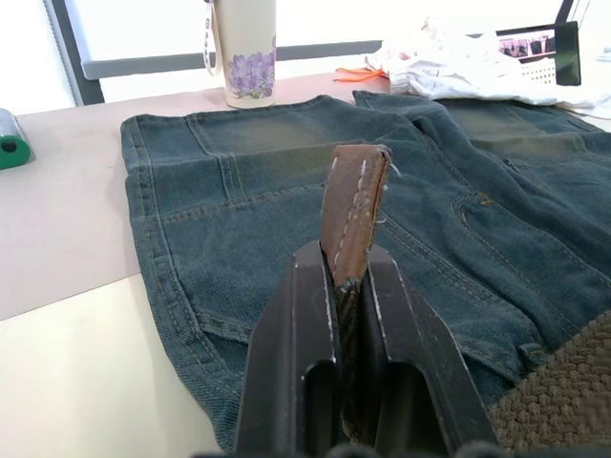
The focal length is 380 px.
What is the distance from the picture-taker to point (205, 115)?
0.418 metres

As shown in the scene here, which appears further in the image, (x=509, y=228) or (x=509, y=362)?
(x=509, y=228)

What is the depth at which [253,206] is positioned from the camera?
269 millimetres

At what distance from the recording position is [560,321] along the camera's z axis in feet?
0.584

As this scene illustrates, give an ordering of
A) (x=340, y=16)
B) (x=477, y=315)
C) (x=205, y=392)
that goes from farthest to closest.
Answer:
(x=340, y=16), (x=477, y=315), (x=205, y=392)

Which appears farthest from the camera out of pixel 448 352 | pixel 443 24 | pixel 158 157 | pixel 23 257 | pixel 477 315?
pixel 443 24

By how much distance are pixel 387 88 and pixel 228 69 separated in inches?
9.17

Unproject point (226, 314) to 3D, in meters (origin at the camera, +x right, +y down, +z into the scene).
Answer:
(-0.039, 0.043, 0.186)

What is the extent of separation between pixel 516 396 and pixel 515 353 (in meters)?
0.039

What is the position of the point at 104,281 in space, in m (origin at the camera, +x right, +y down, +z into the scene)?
(-0.115, 0.031, 0.213)

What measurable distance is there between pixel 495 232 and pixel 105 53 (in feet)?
2.287

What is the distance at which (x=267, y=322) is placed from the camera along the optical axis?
0.216ft

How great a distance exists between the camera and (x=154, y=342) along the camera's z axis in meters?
0.176

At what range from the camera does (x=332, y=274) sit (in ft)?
0.241

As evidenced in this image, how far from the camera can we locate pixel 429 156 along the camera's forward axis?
1.067 ft

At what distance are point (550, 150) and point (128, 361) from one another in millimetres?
397

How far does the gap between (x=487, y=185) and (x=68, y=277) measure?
0.953 feet

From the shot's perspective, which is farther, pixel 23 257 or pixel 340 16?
pixel 340 16

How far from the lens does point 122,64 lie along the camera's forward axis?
663mm

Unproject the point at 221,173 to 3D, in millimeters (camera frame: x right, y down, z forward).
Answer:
(-69, -45, 305)

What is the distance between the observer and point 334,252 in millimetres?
74

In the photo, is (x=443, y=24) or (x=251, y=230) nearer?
(x=251, y=230)

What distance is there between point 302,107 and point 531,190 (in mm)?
264
